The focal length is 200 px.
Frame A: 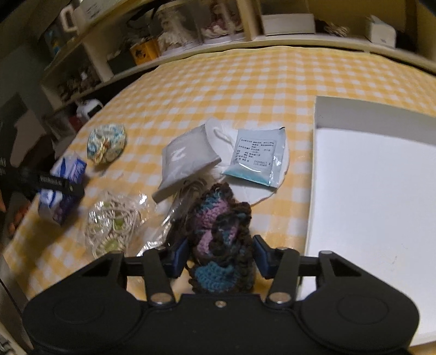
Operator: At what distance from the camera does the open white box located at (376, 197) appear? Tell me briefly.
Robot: Its depth is about 173 millimetres.
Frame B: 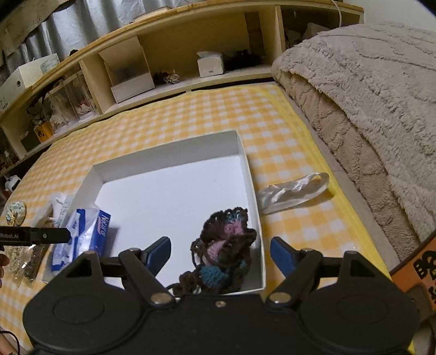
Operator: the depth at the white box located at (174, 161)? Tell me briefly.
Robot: Somewhere near 376 millimetres.
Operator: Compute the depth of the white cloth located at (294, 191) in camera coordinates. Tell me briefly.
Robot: About 276 millimetres.
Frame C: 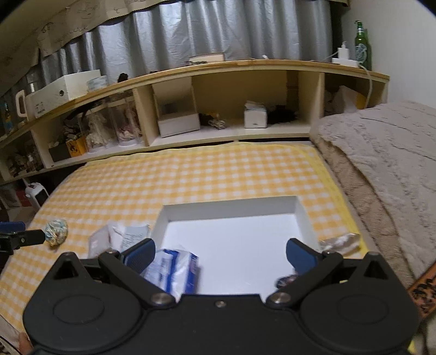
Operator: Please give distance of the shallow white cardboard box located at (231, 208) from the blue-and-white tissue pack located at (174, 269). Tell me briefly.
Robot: I'd say 196 millimetres.
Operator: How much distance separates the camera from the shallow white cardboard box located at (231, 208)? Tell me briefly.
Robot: Looks like 460 millimetres.
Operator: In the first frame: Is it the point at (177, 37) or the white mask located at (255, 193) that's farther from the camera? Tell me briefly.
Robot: That's the point at (177, 37).
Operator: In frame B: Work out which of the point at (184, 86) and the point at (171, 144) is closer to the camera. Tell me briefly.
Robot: The point at (171, 144) is nearer the lens.
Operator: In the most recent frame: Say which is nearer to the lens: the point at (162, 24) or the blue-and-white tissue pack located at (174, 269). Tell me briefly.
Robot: The blue-and-white tissue pack located at (174, 269), I think.
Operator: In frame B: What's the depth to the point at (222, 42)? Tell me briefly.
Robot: Estimated at 708 millimetres.
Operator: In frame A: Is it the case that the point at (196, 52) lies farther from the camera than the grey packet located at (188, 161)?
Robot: yes
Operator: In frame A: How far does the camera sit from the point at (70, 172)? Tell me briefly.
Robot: Close to 266 millimetres.
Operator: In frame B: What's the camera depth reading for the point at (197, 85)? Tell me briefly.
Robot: The point at (197, 85) sits about 633 millimetres away.
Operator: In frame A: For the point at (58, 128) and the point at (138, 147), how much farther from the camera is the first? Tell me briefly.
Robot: It's 875 millimetres deeper.
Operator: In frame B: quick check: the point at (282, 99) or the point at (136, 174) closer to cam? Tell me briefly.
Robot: The point at (136, 174), I think.
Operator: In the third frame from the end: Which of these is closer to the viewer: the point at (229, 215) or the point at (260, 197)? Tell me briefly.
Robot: That would be the point at (229, 215).
